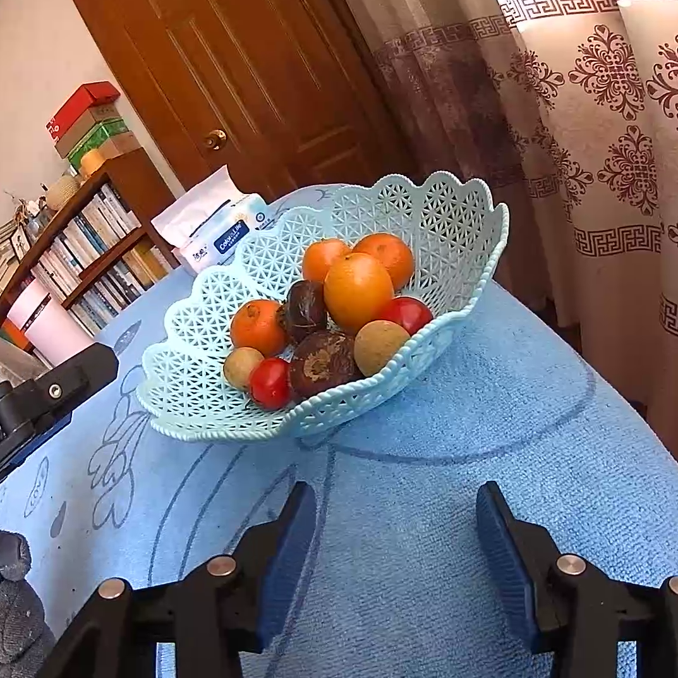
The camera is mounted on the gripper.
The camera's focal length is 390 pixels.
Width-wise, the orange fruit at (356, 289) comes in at 0.04 m.
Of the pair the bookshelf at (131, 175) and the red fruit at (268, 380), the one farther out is the bookshelf.
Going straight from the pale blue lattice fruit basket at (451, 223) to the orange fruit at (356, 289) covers 0.08 m.
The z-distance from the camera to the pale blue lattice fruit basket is 0.21 m.
